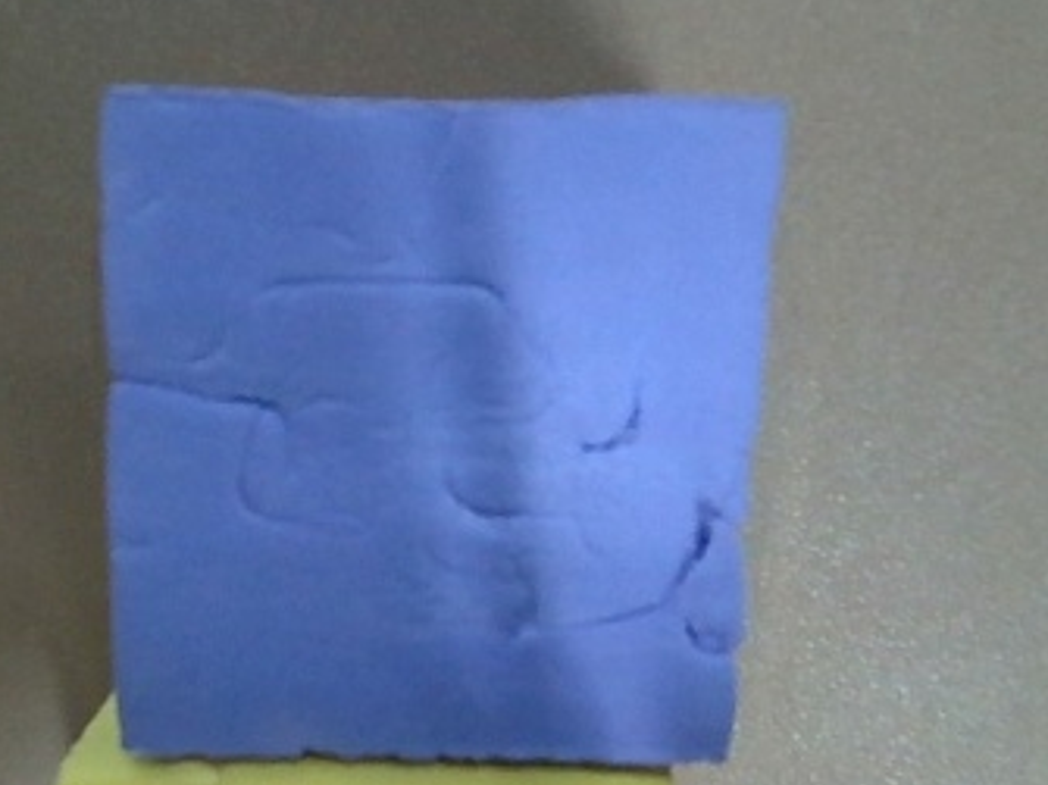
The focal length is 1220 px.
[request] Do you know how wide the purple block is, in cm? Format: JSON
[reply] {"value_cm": 5.9}
